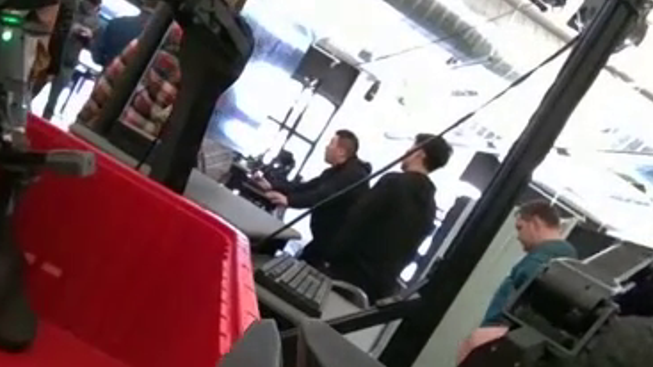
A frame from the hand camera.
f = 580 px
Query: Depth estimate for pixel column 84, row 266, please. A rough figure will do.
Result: ~53 cm
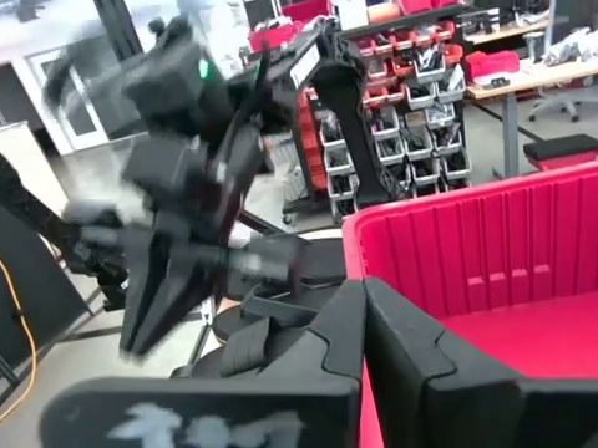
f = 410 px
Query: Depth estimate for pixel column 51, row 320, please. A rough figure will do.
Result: ~236 cm
